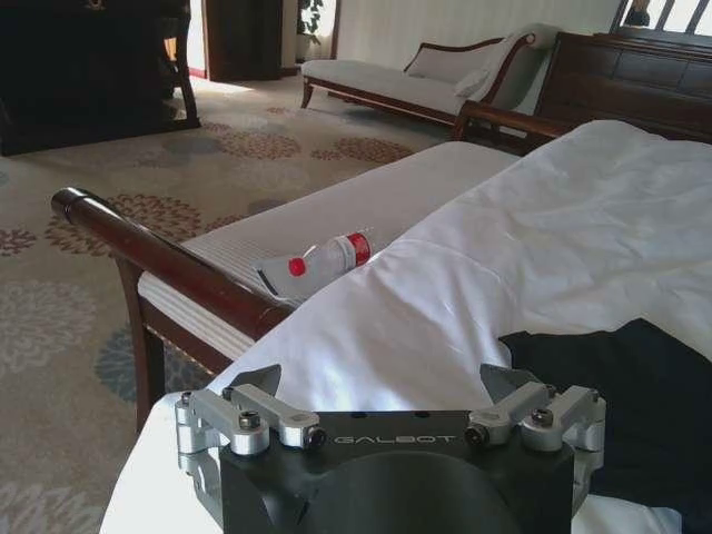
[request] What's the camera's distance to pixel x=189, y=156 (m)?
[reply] Approximately 2.5 m.
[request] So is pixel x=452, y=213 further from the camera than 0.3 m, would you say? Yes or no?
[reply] Yes
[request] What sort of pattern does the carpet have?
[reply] The carpet has large round flower-like shapes on it.
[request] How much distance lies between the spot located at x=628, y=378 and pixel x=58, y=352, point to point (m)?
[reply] approx 1.3 m
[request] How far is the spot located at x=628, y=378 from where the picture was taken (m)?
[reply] The camera is 0.4 m from the spot located at x=628, y=378.
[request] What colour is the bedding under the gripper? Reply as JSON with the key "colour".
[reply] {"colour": "white"}
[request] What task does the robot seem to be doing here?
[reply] Tidying up a bedroom
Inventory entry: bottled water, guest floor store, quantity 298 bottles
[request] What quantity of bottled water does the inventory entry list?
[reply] The entry lists 298 bottles of water.
